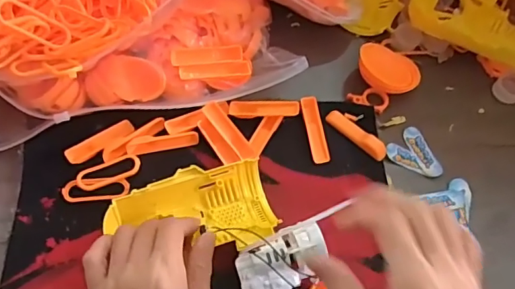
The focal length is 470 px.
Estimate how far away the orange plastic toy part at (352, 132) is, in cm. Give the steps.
Opposite edges: (329, 112), (385, 156)
Physical size ≈ 6.5 cm
Apparent size = √((385 − 329)² + (156 − 112)²) = 71 px
Distance from the camera = focal length × physical size / apparent size = 470 × 6.5 / 71 = 43.0 cm
